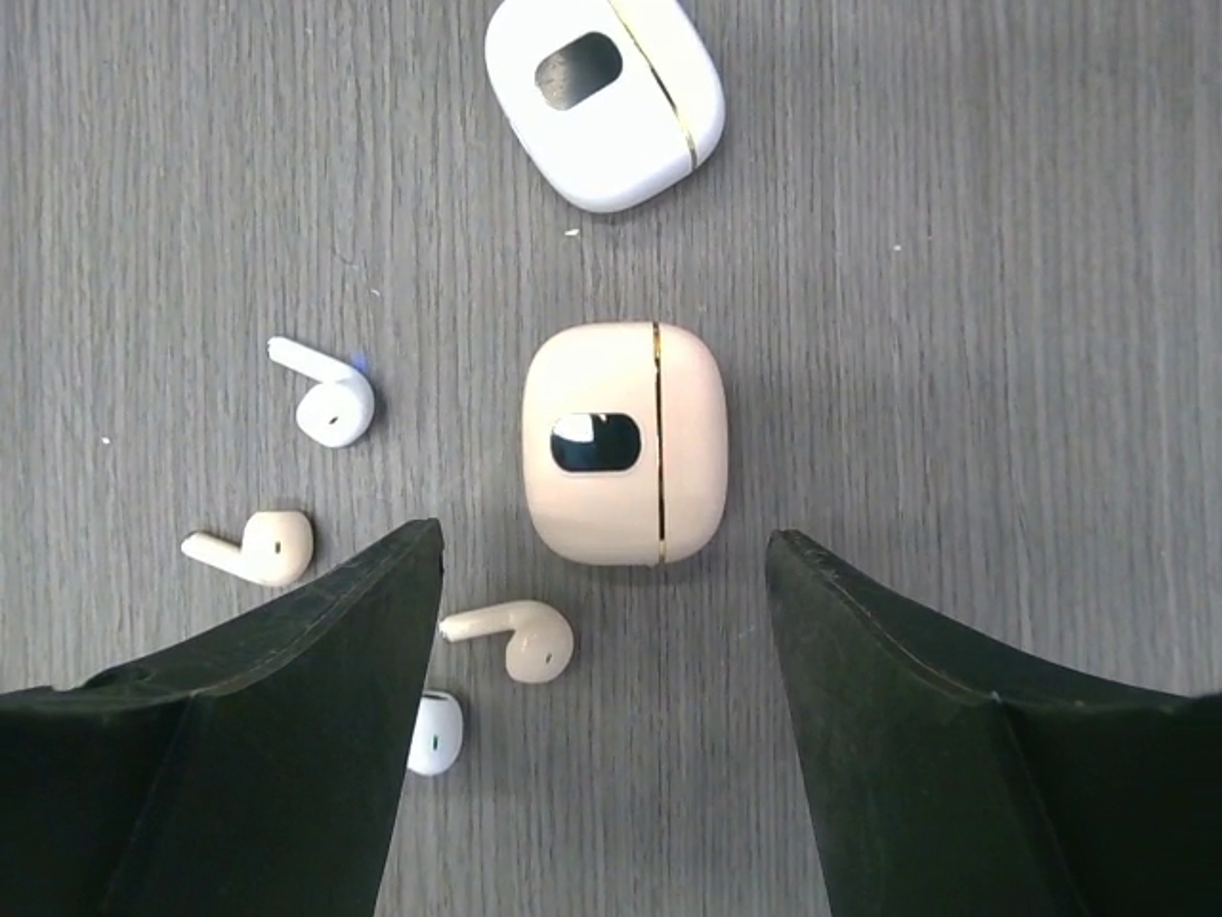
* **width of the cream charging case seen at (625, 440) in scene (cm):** 4.3
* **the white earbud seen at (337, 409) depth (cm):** 16.7
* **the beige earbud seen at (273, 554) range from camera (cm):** 16.8
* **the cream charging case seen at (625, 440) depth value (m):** 0.156
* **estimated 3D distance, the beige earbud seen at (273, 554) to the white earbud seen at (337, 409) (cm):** 3.6
